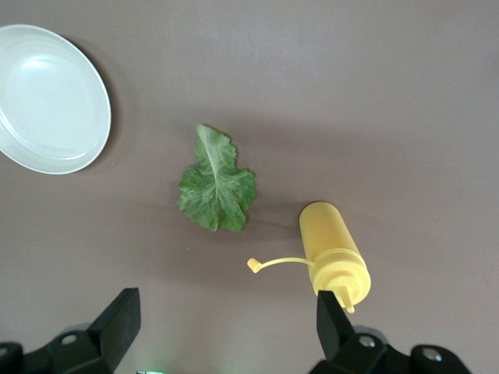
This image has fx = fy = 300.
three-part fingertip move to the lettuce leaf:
Left by 3.9 centimeters / up by 2.6 centimeters / forward by 29.2 centimeters.
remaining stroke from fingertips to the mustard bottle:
15.7 centimeters.
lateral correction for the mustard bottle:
Right.
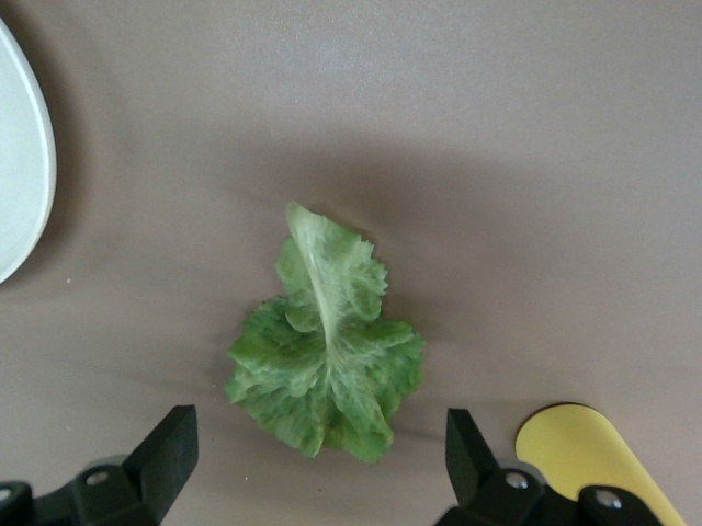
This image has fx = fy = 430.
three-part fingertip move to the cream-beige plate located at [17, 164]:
Left by 17.2 centimeters / up by 10.6 centimeters / forward by 7.9 centimeters.
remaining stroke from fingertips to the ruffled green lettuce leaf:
8.7 centimeters.
